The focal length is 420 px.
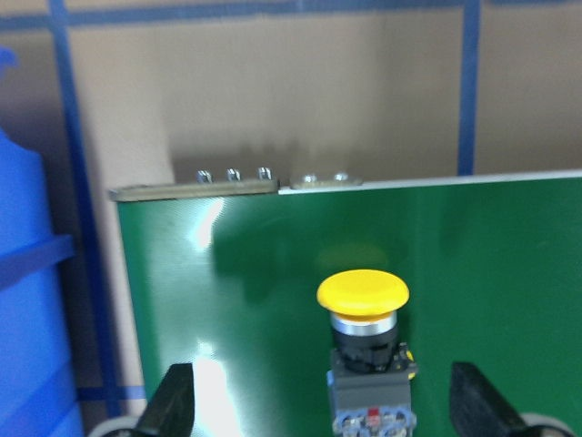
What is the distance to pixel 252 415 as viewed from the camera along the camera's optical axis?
0.713ft

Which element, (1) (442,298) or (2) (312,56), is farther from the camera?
(2) (312,56)

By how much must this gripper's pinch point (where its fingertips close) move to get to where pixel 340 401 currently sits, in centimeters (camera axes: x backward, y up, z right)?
(-3.1, -2.5, 0.9)

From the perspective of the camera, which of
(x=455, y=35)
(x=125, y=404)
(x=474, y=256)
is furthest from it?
(x=125, y=404)

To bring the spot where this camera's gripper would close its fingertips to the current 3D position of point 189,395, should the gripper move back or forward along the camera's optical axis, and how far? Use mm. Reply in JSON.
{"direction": "back", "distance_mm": 20}

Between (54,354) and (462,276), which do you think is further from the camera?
(54,354)

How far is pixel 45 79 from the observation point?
25.3 centimetres

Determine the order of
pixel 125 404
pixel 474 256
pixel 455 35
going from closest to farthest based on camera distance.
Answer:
pixel 474 256
pixel 455 35
pixel 125 404

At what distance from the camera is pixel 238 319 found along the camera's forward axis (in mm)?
208

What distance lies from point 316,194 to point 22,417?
203 mm

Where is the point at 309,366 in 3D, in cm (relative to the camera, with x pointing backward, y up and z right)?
(-21.2, -7.3, 0.8)

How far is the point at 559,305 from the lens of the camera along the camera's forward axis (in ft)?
0.674

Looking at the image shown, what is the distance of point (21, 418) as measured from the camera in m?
0.230

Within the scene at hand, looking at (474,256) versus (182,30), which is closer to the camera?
(474,256)

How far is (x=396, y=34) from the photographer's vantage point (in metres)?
0.245

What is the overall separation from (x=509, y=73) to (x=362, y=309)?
17.1 cm

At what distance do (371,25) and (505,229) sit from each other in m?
0.138

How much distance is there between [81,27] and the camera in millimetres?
247

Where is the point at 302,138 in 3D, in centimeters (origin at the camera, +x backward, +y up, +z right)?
(-25.8, 5.0, 0.5)

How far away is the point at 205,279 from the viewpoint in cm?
20.4

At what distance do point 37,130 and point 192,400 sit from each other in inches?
8.07

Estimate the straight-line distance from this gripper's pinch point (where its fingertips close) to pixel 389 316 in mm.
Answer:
46

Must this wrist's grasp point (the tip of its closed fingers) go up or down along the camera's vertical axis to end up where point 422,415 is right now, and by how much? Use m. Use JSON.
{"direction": "down", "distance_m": 0.043}

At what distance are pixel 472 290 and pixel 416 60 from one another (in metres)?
0.136

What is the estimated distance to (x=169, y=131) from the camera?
258mm

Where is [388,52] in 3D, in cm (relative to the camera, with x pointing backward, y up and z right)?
(-24.7, 9.8, 5.6)

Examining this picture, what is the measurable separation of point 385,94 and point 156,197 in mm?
146
